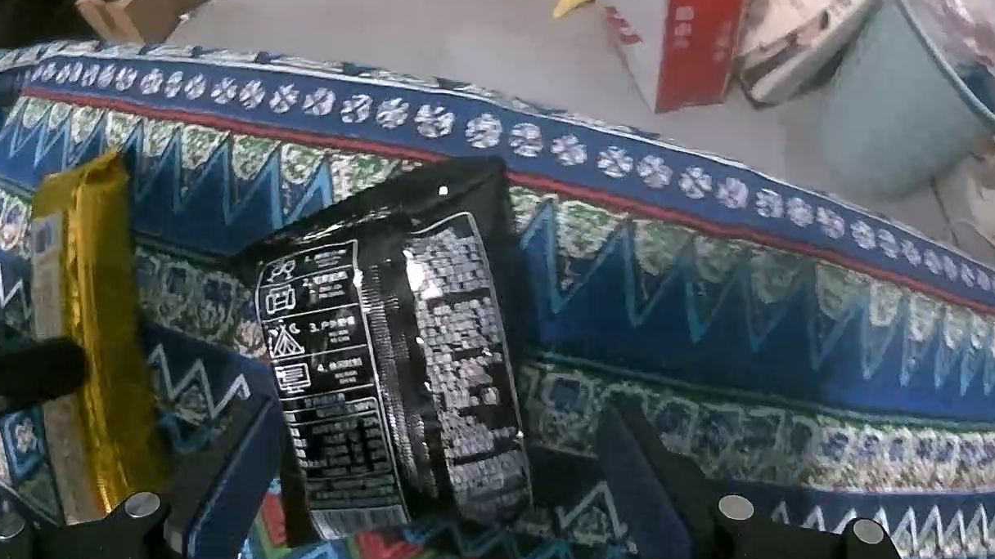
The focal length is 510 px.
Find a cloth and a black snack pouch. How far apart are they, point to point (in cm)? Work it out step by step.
Cloth: pixel (838, 364), depth ≈ 13.3 cm
Black snack pouch: pixel (383, 297), depth ≈ 13.4 cm
Offset in the image plane ≈ 15.5 cm
Depth offset = 13.4 - 13.3 = 0.1 cm
Straight-line distance = sqrt(offset in the image plane^2 + depth offset^2) = sqrt(15.5^2 + 0.1^2) = 15.5 cm
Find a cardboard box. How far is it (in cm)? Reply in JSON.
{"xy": [142, 17], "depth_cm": 64.2}
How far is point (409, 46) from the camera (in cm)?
64.7
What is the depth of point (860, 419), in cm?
13.0
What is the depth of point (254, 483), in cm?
9.0
